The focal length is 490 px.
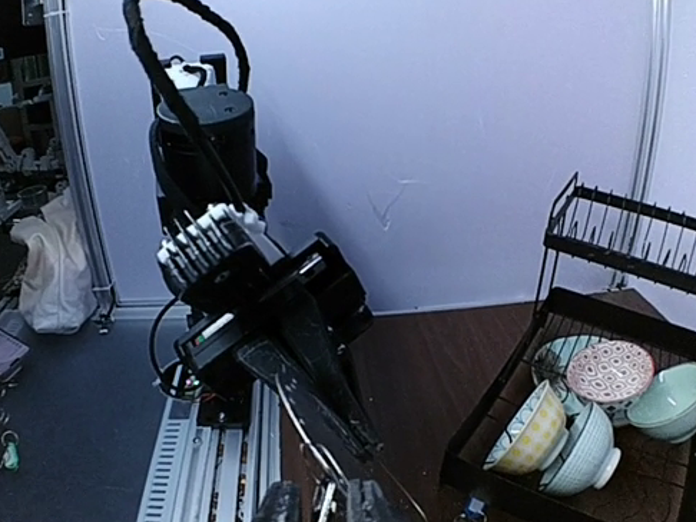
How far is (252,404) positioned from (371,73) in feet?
1.679

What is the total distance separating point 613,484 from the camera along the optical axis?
0.471m

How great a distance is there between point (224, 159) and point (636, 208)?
0.592 m

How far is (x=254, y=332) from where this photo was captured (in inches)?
9.10

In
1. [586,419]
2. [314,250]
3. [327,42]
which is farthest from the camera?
[327,42]

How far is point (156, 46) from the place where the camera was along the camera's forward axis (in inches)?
25.03

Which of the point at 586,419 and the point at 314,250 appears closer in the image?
the point at 314,250

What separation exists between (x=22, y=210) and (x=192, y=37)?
2.688ft

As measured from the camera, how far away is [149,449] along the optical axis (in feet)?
1.770

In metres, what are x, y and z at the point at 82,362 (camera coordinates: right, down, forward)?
(-0.415, 0.164, 0.676)

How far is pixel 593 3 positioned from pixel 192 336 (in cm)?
82.1

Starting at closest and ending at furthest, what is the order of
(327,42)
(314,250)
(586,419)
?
(314,250)
(586,419)
(327,42)

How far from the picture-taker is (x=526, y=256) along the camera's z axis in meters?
0.890

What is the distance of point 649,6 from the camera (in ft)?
2.252

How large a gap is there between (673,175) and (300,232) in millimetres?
689

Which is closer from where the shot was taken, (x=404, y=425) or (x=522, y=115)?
(x=404, y=425)

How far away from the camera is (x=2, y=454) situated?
49.2 centimetres

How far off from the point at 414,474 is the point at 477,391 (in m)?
0.171

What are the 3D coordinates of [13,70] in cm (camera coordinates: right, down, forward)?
(-362.1, -205.6, 412.9)

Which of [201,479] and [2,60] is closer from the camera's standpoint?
[201,479]

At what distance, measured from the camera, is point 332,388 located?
0.216m

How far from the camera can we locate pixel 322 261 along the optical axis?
252 mm

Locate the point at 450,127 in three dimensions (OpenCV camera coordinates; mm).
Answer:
(168, -215, 762)
